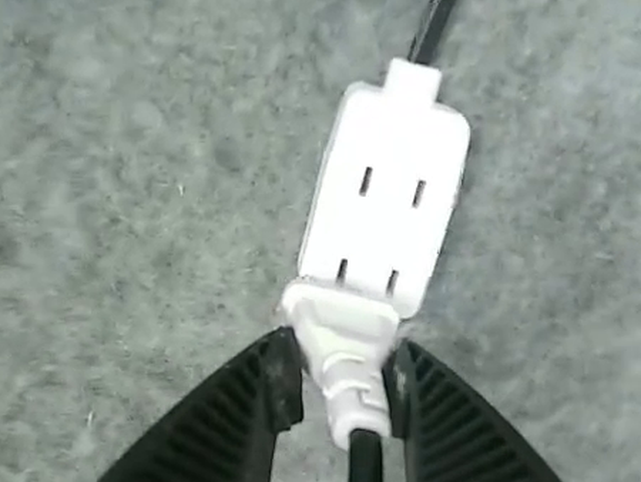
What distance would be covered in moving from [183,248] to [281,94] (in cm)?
4.9

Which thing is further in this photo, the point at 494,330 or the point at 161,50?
the point at 494,330

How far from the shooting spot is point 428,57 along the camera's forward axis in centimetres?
15.6

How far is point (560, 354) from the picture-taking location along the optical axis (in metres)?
0.197

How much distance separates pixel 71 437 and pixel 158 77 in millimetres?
110

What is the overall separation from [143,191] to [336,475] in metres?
0.110

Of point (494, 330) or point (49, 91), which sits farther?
point (494, 330)

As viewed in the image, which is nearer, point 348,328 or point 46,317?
point 348,328

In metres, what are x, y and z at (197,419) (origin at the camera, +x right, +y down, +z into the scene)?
(-0.019, 0.028, 0.103)

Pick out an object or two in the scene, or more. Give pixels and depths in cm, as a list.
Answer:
- white two-outlet socket (392,190): 15.5 cm
- white two-prong plug (339,328): 13.6 cm

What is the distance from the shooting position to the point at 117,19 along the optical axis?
150 mm

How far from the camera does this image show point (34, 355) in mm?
184

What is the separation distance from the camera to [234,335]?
187 mm

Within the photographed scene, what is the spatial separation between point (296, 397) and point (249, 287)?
6.2 centimetres

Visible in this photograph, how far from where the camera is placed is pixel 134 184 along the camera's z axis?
166mm

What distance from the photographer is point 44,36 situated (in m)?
0.150

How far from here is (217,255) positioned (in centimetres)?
17.6

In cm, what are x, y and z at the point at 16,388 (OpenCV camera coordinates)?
(-8.5, 4.1, 18.8)
